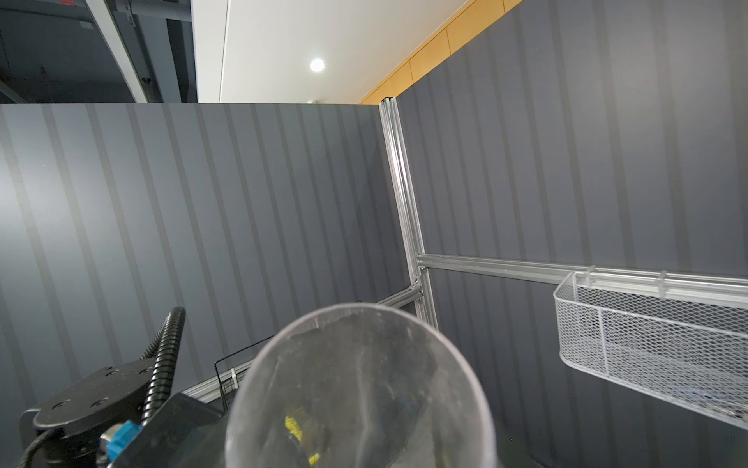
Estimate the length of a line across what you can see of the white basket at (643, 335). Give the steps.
Physical size ≈ 16.0 cm
Edges: (647, 393), (659, 274)
Size in the image = √((659 − 647)² + (393 − 274)²) = 120 px
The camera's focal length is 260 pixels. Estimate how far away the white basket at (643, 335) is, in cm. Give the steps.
Distance = focal length × physical size ÷ size in the image = 260 × 16.0 ÷ 120 = 34.7 cm
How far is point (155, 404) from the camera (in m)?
0.138
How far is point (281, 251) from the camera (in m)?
0.646
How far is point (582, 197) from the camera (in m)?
0.464
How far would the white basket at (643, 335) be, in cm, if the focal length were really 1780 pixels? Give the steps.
Distance = focal length × physical size ÷ size in the image = 1780 × 16.0 ÷ 120 = 237.3 cm
